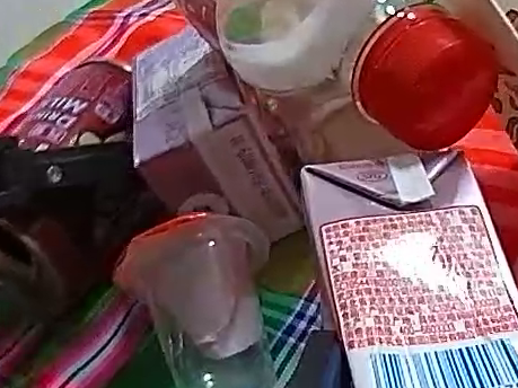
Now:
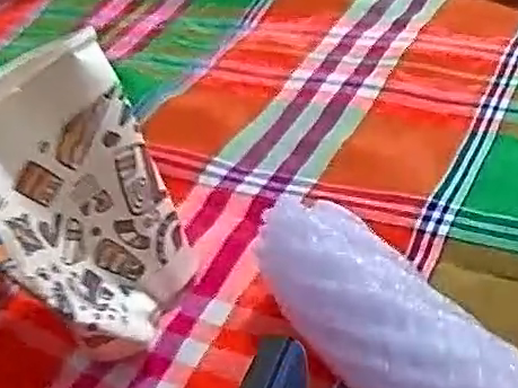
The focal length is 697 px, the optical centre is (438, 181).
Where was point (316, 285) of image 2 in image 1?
out of view
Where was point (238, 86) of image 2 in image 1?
out of view
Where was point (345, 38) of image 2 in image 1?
out of view
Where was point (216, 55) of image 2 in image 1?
out of view
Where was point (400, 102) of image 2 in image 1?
out of view
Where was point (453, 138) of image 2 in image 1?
out of view
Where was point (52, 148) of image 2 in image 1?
out of view
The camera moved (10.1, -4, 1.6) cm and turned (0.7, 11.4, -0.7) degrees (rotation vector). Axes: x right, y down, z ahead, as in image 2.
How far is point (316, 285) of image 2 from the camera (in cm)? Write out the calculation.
Same point in image 1: out of view, so can't triangulate
Depth ~ 17.0 cm
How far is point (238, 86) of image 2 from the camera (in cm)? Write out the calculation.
Same point in image 1: out of view, so can't triangulate
Depth ~ 28.9 cm
